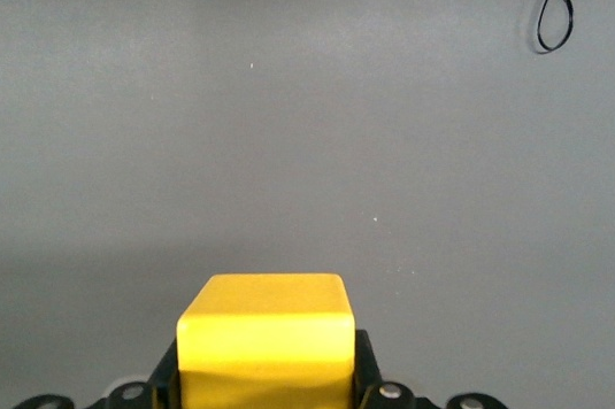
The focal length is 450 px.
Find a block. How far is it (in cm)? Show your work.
Position in the image: (268, 350)
Edges: (179, 374), (353, 374)
Apparent size = 353 − 179 = 174 px
Physical size ≈ 4.8 cm
Distance = focal length × physical size ÷ apparent size = 450 × 4.8 ÷ 174 = 12.4 cm
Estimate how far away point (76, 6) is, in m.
0.50
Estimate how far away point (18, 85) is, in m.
0.52
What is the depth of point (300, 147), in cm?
53.3
